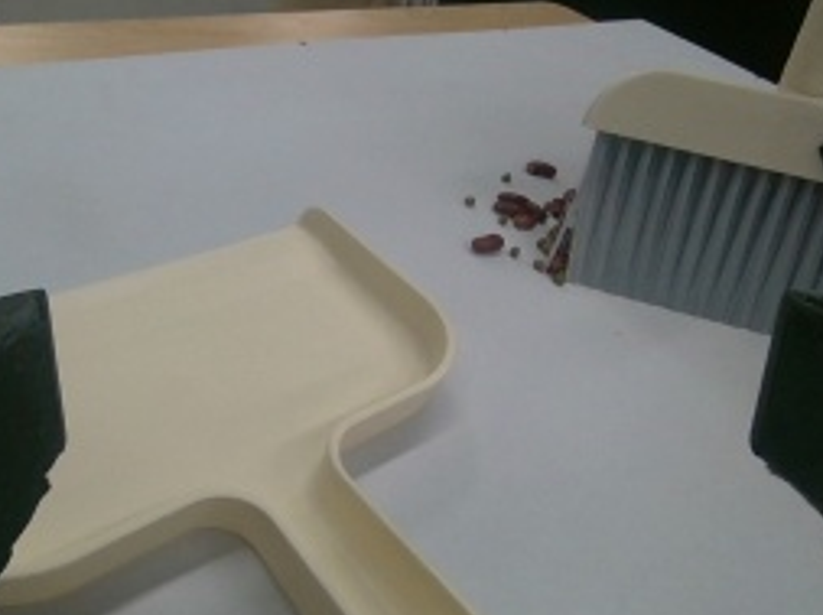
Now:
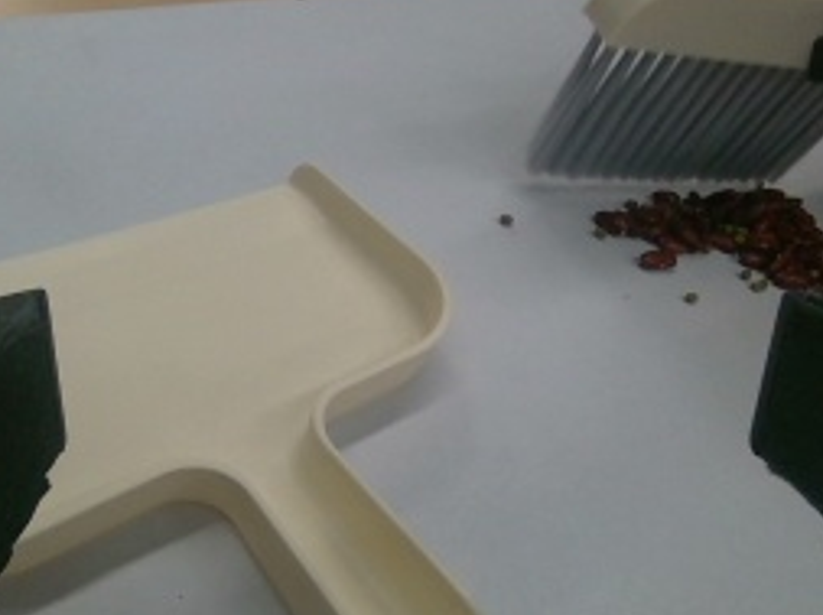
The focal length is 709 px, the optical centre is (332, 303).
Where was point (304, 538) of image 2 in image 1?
[321, 563]
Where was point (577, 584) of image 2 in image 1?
[578, 606]
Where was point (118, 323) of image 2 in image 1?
[141, 359]
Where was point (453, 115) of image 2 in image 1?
[452, 157]
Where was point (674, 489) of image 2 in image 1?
[668, 516]
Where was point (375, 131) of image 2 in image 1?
[378, 173]
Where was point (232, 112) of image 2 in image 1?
[242, 155]
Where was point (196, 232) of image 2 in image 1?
[212, 272]
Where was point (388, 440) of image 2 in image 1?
[398, 470]
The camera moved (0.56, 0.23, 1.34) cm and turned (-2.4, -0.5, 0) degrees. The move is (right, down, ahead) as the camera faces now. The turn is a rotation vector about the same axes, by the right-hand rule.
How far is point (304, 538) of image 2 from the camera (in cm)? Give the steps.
Same point in image 1: (321, 563)
Lens distortion: small
Corrected for the turn = (321, 563) rotated by (2.4, 0.5, 0) degrees = (327, 530)
Shift in x = 327 - 304 = 23 px
Pixels from centre = 327 - 332 = -5 px
Depth = (focal length * move right - pixels from centre * move ahead) / shift = (709 * 0.56 - (-5) * 1.34) / 23 = (397.04 - (-6.7)) / 23 = 403.74 / 23 = 17.6 cm
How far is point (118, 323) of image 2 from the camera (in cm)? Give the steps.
Same point in image 1: (141, 359)
Lens distortion: small
Corrected for the turn = (141, 359) rotated by (2.4, 0.5, 0) degrees = (148, 329)
Shift in x = 148 - 118 = 30 px
Pixels from centre = 148 - 332 = -184 px
Depth = (focal length * move right - pixels from centre * move ahead) / shift = (709 * 0.56 - (-184) * 1.34) / 30 = (397.04 - (-246.56)) / 30 = 643.6 / 30 = 21.5 cm
